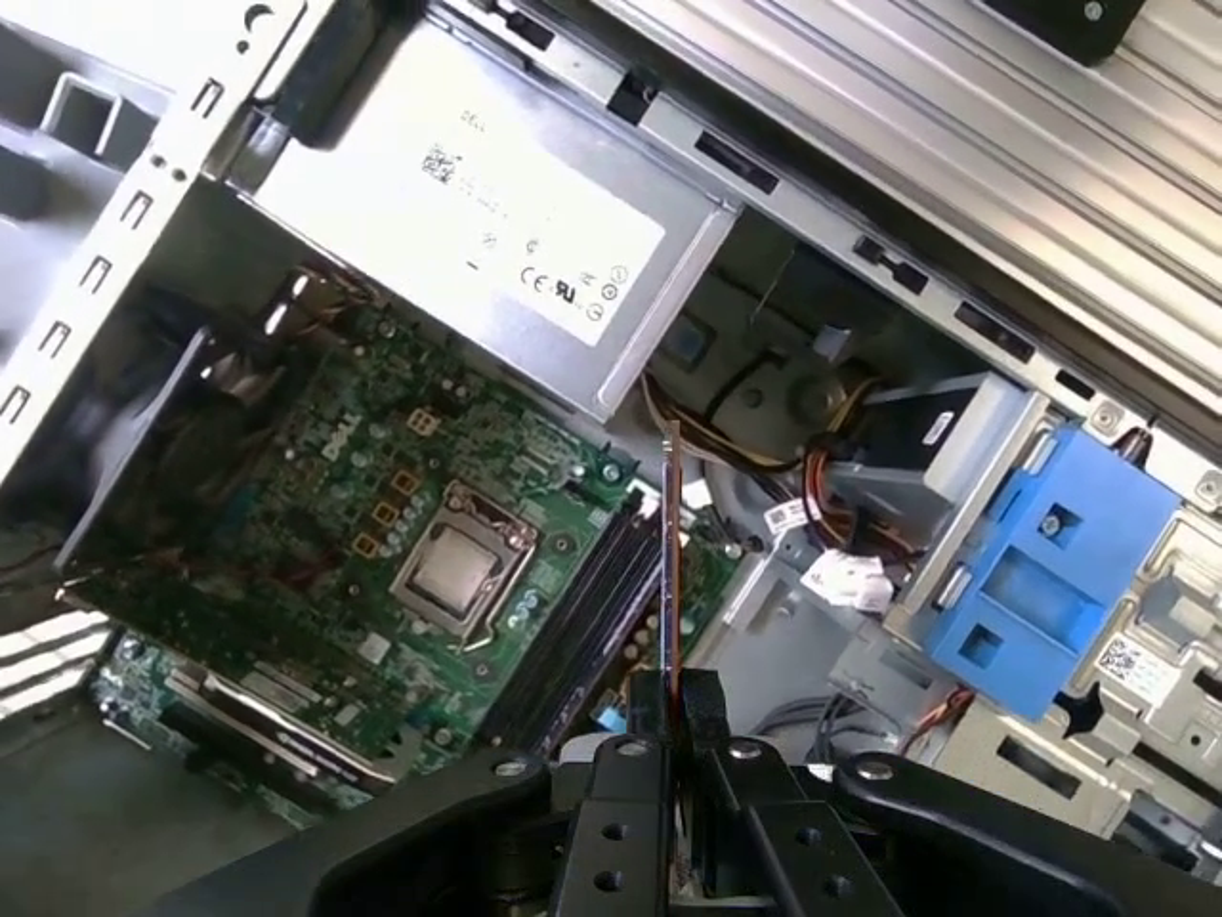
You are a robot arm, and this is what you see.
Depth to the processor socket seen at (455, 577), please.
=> Looks like 37.2 cm.
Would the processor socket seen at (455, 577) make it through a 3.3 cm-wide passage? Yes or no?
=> no
